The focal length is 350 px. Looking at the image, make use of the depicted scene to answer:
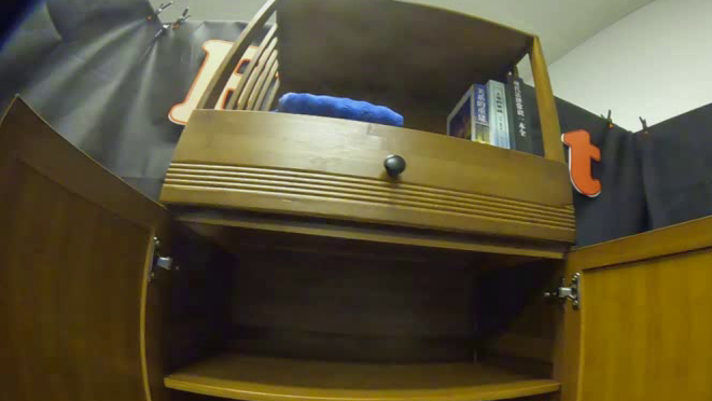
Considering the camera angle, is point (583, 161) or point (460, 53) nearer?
point (460, 53)

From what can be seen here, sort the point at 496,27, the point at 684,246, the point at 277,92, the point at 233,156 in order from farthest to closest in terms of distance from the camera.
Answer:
the point at 277,92 → the point at 496,27 → the point at 233,156 → the point at 684,246

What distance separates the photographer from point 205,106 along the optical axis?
42.6cm

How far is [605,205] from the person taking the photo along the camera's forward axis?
0.877 m

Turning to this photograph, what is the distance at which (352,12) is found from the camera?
0.625 metres

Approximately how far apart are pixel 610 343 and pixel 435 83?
72.4cm

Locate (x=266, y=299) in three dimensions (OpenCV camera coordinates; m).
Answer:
(-0.188, 0.214, 0.653)

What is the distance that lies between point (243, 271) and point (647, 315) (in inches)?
26.75

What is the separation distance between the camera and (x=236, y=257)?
67.4 cm

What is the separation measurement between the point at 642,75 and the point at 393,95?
1.369 meters

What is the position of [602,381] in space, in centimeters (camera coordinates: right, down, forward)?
(27.1, 23.1, 26.4)

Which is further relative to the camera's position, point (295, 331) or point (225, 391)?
point (295, 331)

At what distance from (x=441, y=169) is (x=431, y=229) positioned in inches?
3.38

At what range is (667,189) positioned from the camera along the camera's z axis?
804 mm

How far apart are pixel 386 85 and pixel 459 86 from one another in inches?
6.98

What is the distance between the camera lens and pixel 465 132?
64.2cm

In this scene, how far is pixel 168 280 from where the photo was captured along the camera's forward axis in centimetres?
35.9

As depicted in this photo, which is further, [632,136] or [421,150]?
[632,136]

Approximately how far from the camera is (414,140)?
419 millimetres

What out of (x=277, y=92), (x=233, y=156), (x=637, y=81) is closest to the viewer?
(x=233, y=156)

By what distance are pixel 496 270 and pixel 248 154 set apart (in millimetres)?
500

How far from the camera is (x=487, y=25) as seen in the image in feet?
1.966

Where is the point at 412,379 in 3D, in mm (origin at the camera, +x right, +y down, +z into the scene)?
(69, 294, 433)
